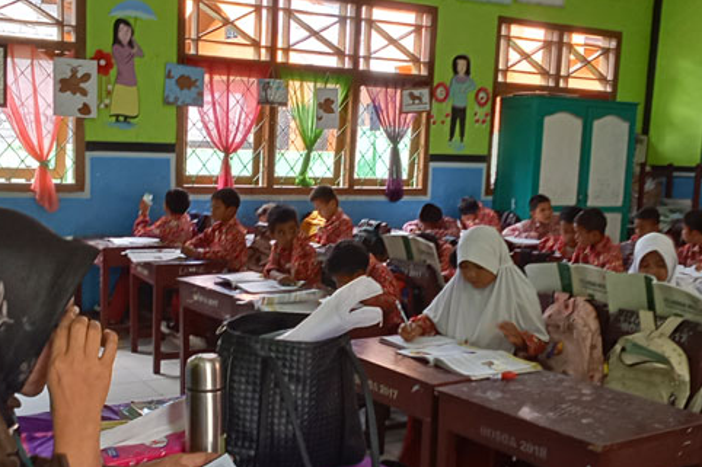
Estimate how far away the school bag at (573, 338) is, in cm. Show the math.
Edges: (574, 296), (575, 378)
True span across the line of sight ≈ 28.4 cm
Apparent span = √((575 - 574)² + (378 - 296)²) = 82 px
Focal length ≈ 870 px
Distance = focal length × true span / apparent span = 870 × 28.4 / 82 = 301.3 cm
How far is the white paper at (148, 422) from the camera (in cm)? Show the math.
Edges: (100, 447), (186, 412)
True span across the line of sight ≈ 19.6 cm
Apparent span = √((186 - 100)² + (447 - 412)²) = 93 px
Distance = focal length × true span / apparent span = 870 × 19.6 / 93 = 183.4 cm
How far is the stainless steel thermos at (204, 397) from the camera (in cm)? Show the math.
Edges: (203, 352), (204, 452)
True span across the line of sight ≈ 18.5 cm
Apparent span = √((204 - 203)² + (452 - 352)²) = 100 px
Distance = focal length × true span / apparent span = 870 × 18.5 / 100 = 160.9 cm
